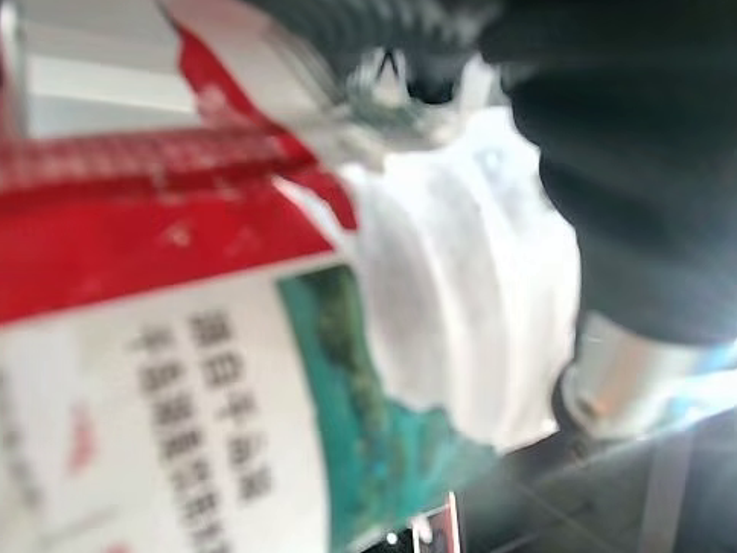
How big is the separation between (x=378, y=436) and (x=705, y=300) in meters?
0.048

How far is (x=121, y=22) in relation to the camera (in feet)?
0.338

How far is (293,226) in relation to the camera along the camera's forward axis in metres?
0.064

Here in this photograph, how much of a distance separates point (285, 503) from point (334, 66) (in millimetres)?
73

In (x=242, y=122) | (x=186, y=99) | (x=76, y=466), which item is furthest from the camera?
(x=186, y=99)

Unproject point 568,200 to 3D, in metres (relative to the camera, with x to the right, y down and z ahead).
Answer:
(0.026, -0.010, 0.062)

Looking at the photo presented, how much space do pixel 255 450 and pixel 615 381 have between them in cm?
6.2

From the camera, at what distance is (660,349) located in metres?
0.070

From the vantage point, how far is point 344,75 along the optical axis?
3.66 inches

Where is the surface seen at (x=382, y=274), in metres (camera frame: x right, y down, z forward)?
(0.002, 0.000, 0.068)

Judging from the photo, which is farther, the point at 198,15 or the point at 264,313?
the point at 198,15

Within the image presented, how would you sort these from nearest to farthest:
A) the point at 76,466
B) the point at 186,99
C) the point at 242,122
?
the point at 76,466 < the point at 242,122 < the point at 186,99

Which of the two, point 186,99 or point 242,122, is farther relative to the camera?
point 186,99

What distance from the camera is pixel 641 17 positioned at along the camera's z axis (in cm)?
4.8

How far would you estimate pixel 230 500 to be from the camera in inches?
2.12

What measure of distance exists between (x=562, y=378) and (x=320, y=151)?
0.062 m

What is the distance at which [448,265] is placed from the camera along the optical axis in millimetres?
73

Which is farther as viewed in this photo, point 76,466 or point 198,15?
point 198,15

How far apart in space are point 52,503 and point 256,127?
52mm

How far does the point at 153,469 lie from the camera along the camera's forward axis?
0.165 ft

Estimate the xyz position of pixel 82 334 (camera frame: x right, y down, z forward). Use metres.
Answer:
(-0.028, 0.006, 0.050)

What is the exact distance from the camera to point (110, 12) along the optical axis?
0.103 m

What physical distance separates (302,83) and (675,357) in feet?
0.251
